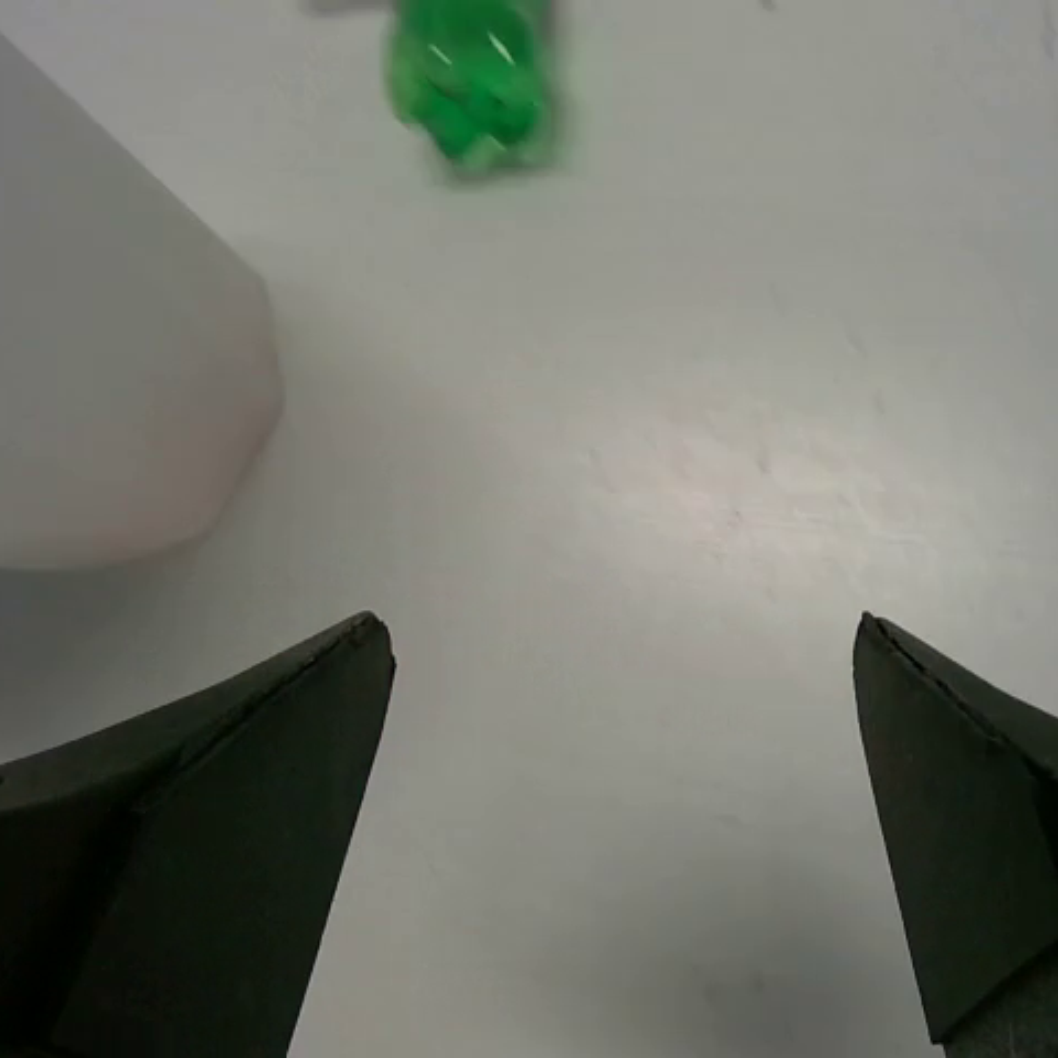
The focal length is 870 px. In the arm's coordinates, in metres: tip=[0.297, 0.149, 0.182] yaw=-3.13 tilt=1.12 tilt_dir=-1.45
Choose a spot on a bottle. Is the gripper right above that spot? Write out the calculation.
Bottle: at (468, 60)
Going straight down, the gripper lands at: (742, 691)
Offset right in the image ≈ -0.092 m
Offset up in the image ≈ 0.231 m
Image right, in the arm's axes = (cos(yaw), sin(yaw)) = (cos(-3.13), sin(-3.13)) = (-1.000, -0.012)
Image up, in the arm's axes = (-sin(yaw), cos(yaw)) = (0.012, -1.000)
Move = offset right × image right + offset up × image up = -0.092 × (-1.000, -0.012) + 0.231 × (0.012, -1.000) = (0.095, -0.230) m
Goal = tip + move = (0.297, 0.149) + (0.095, -0.230) = (0.392, -0.081) m
Length of the move = √(0.095² + (-0.230)²) = 0.249 m
Lined up (within 0.02 m)? 0.249 ≥ 0.02, so no
